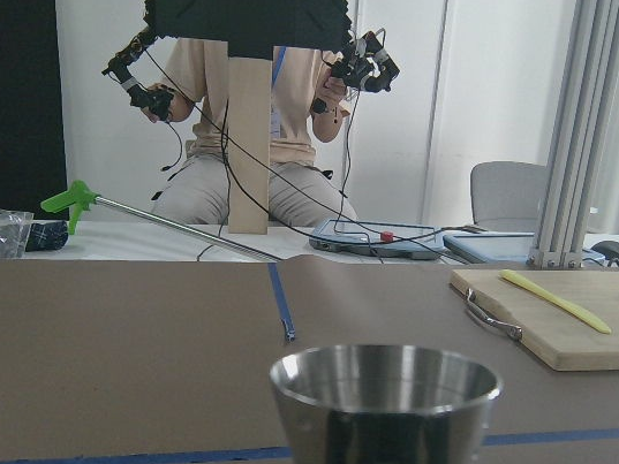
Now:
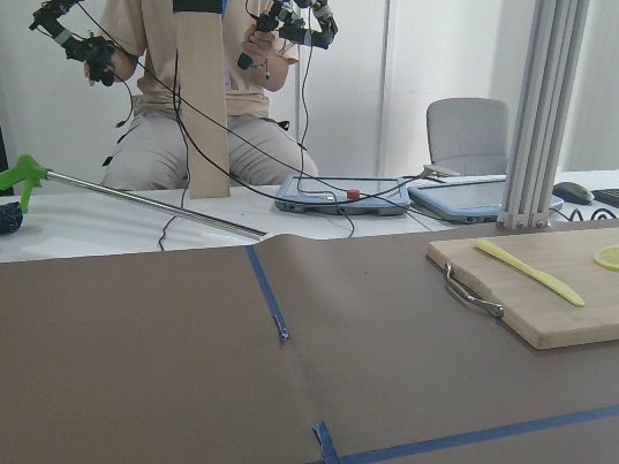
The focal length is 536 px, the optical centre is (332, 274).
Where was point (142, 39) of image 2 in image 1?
[202, 87]
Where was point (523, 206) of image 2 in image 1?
[555, 245]
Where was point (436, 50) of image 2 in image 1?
[484, 116]
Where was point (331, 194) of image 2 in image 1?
[365, 235]
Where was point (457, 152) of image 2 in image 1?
[500, 214]
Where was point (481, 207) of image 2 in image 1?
[516, 257]
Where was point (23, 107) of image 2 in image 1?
[88, 149]
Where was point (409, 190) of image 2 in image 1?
[445, 238]
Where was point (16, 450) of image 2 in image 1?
[2, 408]
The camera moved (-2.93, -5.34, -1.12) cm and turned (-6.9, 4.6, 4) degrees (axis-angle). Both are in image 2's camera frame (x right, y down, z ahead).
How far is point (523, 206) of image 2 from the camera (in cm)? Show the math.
Match in image 1: (555, 245)
Lens distortion: small
Corrected for the turn = (555, 245) rotated by (6.9, -4.6, -4) degrees = (504, 167)
Parallax in y = 167 − 206 = -39 px
Pixels from centre = 167 − 274 = -107 px
Depth = (focal length × move down − pixels from centre × move ahead) / parallax = (536 × (-5.34) − (-107) × (-1.12)) / (-39) = (-2862.24 − 119.84) / (-39) = -2982.08 / (-39) = 76.5 cm
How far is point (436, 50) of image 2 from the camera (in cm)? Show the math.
Match in image 1: (484, 116)
Lens distortion: small
Corrected for the turn = (484, 116) rotated by (6.9, -4.6, -4) degrees = (430, 38)
Parallax in y = 38 − 50 = -12 px
Pixels from centre = 38 − 274 = -236 px
Depth = (focal length × move down − pixels from centre × move ahead) / parallax = (536 × (-5.34) − (-236) × (-1.12)) / (-12) = (-2862.24 − 264.32) / (-12) = -3126.56 / (-12) = 260.5 cm
